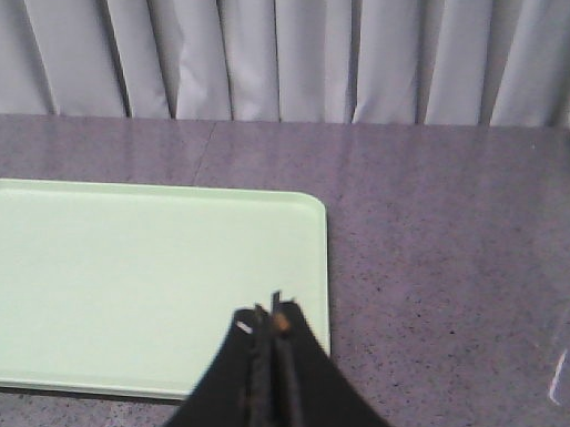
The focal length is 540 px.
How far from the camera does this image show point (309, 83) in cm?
76.5

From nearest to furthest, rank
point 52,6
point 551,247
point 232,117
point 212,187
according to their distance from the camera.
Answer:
1. point 551,247
2. point 212,187
3. point 52,6
4. point 232,117

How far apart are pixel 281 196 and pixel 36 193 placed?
0.26m

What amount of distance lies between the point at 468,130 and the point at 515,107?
6.7 cm

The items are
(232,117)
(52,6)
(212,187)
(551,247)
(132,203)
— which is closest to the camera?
(551,247)

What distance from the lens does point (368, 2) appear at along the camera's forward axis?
0.70 meters

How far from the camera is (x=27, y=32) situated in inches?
28.94

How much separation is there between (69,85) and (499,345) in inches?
25.27

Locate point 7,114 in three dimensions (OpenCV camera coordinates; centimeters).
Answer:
(-40.7, -14.4, 78.3)

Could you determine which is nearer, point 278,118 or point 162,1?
point 162,1

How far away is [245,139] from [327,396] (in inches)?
26.09

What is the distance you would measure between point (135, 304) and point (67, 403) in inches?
3.66

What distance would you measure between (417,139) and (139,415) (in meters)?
0.52

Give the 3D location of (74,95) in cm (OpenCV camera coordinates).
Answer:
(-30.2, -16.9, 77.1)

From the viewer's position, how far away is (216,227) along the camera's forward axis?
0.53 metres

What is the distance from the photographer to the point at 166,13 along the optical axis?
2.369ft

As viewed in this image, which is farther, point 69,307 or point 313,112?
point 313,112

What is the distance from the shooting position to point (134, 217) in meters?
0.53

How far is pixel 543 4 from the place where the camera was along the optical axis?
67.9cm

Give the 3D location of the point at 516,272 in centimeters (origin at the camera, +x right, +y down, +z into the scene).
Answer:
(20.0, 5.1, 48.9)

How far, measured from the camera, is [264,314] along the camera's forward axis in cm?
11.2

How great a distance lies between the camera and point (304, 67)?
2.461 feet

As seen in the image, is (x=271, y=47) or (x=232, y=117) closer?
(x=271, y=47)
